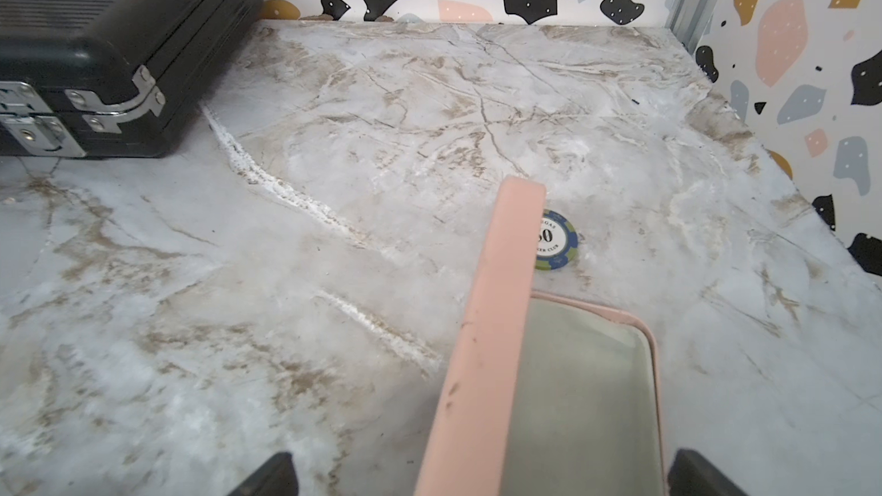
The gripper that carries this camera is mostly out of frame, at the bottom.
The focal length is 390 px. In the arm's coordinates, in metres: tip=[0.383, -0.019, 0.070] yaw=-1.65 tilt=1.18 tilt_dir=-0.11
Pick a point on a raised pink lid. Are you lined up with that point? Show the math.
Raised pink lid: at (490, 340)
Going straight down, the gripper lands at: (489, 473)
Error right in the picture ≈ -0.002 m
Error up in the picture ≈ 0.019 m
Picture right, in the arm's axes = (cos(yaw), sin(yaw)) = (cos(-1.65), sin(-1.65)) = (-0.079, -0.997)
Picture up, in the arm's axes = (-sin(yaw), cos(yaw)) = (0.997, -0.079)
Move = error right × picture right + error up × picture up = -0.002 × (-0.079, -0.997) + 0.019 × (0.997, -0.079) = (0.019, 0.000) m
Goal = tip + move = (0.383, -0.019) + (0.019, 0.000) = (0.402, -0.019) m
Distance to move = √(0.019² + 0.000²) = 0.019 m
Lined up (within 0.02 m)? 0.019 < 0.02, so yes
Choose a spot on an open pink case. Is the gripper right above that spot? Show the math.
Open pink case: at (587, 422)
Going straight down, the gripper lands at: (489, 473)
Error right in the picture ≈ 0.045 m
Error up in the picture ≈ 0.031 m
Picture right, in the arm's axes = (cos(yaw), sin(yaw)) = (cos(-1.65), sin(-1.65)) = (-0.079, -0.997)
Picture up, in the arm's axes = (-sin(yaw), cos(yaw)) = (0.997, -0.079)
Move = error right × picture right + error up × picture up = 0.045 × (-0.079, -0.997) + 0.031 × (0.997, -0.079) = (0.027, -0.047) m
Goal = tip + move = (0.383, -0.019) + (0.027, -0.047) = (0.410, -0.066) m
Distance to move = √(0.027² + (-0.047)²) = 0.054 m
Lined up (within 0.02 m)? 0.054 ≥ 0.02, so no
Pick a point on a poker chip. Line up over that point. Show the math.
Poker chip: at (558, 242)
Going straight down, the gripper lands at: (489, 473)
Error right in the picture ≈ 0.042 m
Error up in the picture ≈ 0.121 m
Picture right, in the arm's axes = (cos(yaw), sin(yaw)) = (cos(-1.65), sin(-1.65)) = (-0.079, -0.997)
Picture up, in the arm's axes = (-sin(yaw), cos(yaw)) = (0.997, -0.079)
Move = error right × picture right + error up × picture up = 0.042 × (-0.079, -0.997) + 0.121 × (0.997, -0.079) = (0.117, -0.051) m
Goal = tip + move = (0.383, -0.019) + (0.117, -0.051) = (0.500, -0.070) m
Distance to move = √(0.117² + (-0.051)²) = 0.128 m
Lined up already (within 0.02 m)? 0.128 ≥ 0.02, so no
